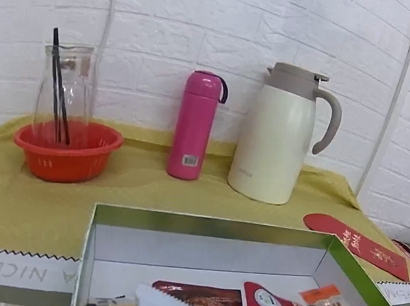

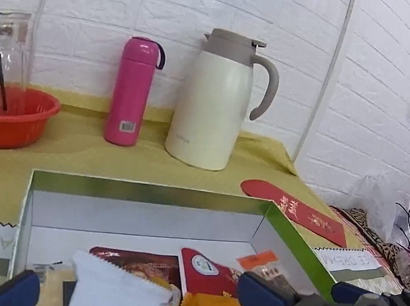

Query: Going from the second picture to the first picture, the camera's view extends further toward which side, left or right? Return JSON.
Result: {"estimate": "left"}
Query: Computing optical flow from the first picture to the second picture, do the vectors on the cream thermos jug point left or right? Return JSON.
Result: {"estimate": "left"}
